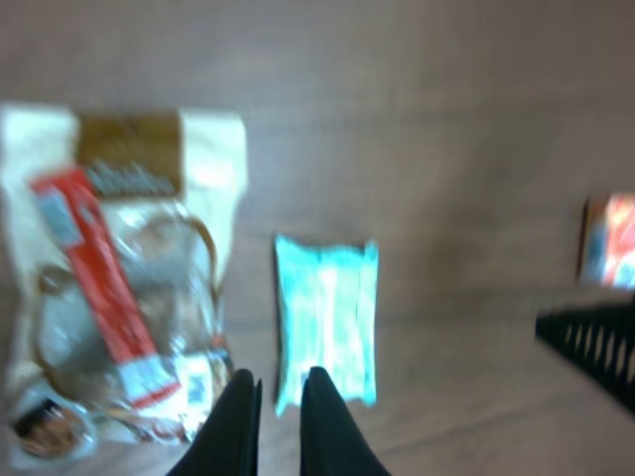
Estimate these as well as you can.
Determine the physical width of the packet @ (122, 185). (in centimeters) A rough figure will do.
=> Roughly 13 cm
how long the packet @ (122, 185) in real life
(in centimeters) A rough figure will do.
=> Roughly 21 cm
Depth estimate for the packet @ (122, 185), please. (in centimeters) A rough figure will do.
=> Roughly 27 cm
